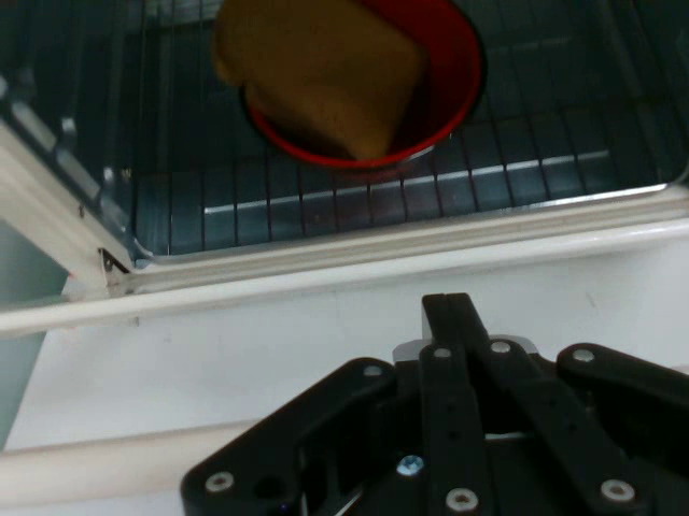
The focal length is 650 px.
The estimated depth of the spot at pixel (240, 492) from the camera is 104mm.
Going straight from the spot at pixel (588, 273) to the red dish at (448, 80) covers 163mm.
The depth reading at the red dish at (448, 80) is 439mm.
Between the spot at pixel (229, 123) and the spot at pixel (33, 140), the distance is 196mm.
